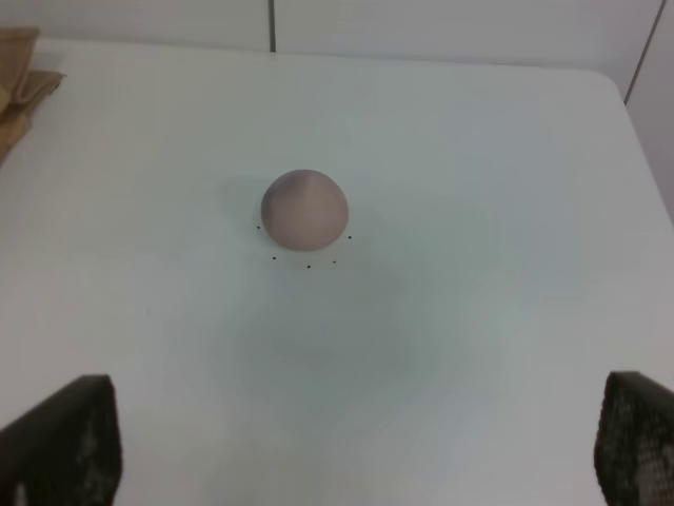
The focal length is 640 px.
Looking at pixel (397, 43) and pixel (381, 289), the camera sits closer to pixel (381, 289).
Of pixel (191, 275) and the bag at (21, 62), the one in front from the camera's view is pixel (191, 275).
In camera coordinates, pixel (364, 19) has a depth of 26.8 in.
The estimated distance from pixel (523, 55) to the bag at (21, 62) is 19.9 in.
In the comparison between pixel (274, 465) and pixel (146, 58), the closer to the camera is pixel (274, 465).
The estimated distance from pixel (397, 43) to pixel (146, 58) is 10.5 in.
